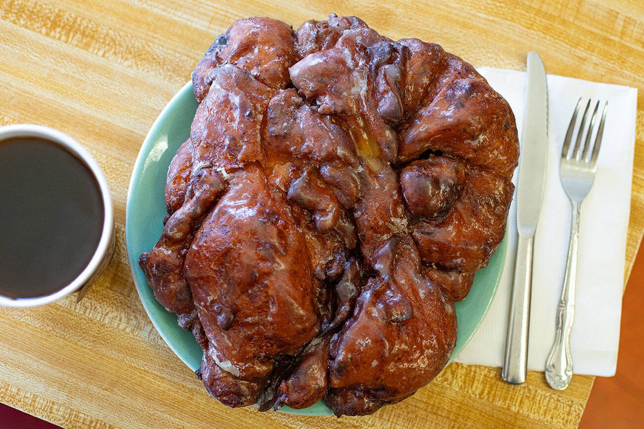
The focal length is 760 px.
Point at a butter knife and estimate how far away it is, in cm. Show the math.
Pixel: (527, 214)
Edges: (514, 381), (537, 55)
Span in pixels = √((537 − 514)² + (381 − 55)²) = 327 px
True span ≈ 23.0 cm
Distance = focal length × true span ÷ span in pixels = 760 × 23.0 ÷ 327 = 53.5 cm
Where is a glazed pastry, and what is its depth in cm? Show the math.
Pixel: (330, 211)
Edges: (272, 407), (384, 37)
Span in pixels = √((384 − 272)² + (407 − 37)²) = 387 px
True span ≈ 21.5 cm
Distance = focal length × true span ÷ span in pixels = 760 × 21.5 ÷ 387 = 42.2 cm
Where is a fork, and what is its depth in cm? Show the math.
Pixel: (576, 193)
Edges: (556, 388), (589, 100)
Span in pixels = √((589 − 556)² + (388 − 100)²) = 290 px
True span ≈ 20.8 cm
Distance = focal length × true span ÷ span in pixels = 760 × 20.8 ÷ 290 = 54.5 cm
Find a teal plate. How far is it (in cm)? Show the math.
Pixel: (151, 232)
Edges: (128, 195), (471, 334)
Span in pixels = √((471 − 128)² + (334 − 195)²) = 370 px
True span ≈ 23.7 cm
Distance = focal length × true span ÷ span in pixels = 760 × 23.7 ÷ 370 = 48.7 cm
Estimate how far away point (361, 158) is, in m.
0.43
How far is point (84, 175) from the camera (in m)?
0.46
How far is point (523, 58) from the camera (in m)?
0.57
